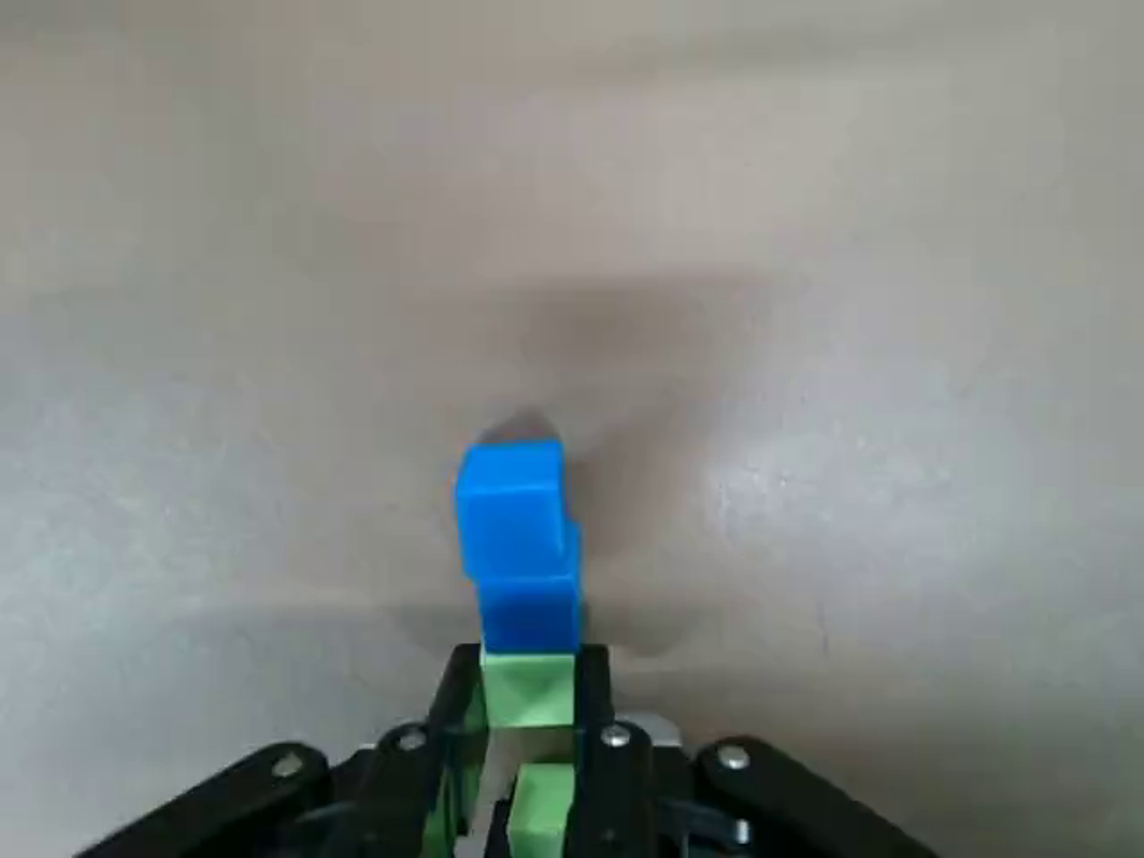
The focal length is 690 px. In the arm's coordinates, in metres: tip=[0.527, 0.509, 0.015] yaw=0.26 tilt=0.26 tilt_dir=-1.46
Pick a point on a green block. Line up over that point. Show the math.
Green block: pixel (528, 690)
Going straight down, the gripper lands at: (536, 674)
Error right in the image ≈ 0.000 m
Error up in the image ≈ 0.011 m, ignoring height (the point only appears below the landing spot because of the viewpoint)
Image right, in the arm's axes = (cos(yaw), sin(yaw)) = (cos(0.26), sin(0.26)) = (0.966, 0.257)
Image up, in the arm's axes = (-sin(yaw), cos(yaw)) = (-0.257, 0.966)
Move = error right · image right + error up · image up = 0.000 · (0.966, 0.257) + 0.011 · (-0.257, 0.966) = (-0.003, 0.011) m
Goal = tip + move = (0.527, 0.509) + (-0.003, 0.011) = (0.524, 0.520) m
Distance to move = √((-0.003)² + 0.011²) = 0.011 m
Lined up to begin with (within 0.02 m)? 0.011 < 0.02, so yes
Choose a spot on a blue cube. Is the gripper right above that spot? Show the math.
Blue cube: pixel (519, 533)
Going straight down, the gripper lands at: (536, 674)
Error right in the image ≈ 0.000 m
Error up in the image ≈ 0.049 m
Image right, in the arm's axes = (cos(yaw), sin(yaw)) = (cos(0.26), sin(0.26)) = (0.966, 0.257)
Image up, in the arm's axes = (-sin(yaw), cos(yaw)) = (-0.257, 0.966)
Move = error right · image right + error up · image up = 0.000 · (0.966, 0.257) + 0.049 · (-0.257, 0.966) = (-0.013, 0.047) m
Goal = tip + move = (0.527, 0.509) + (-0.013, 0.047) = (0.514, 0.556) m
Distance to move = √((-0.013)² + 0.047²) = 0.049 m
Lined up (within 0.02 m)? 0.049 ≥ 0.02, so no
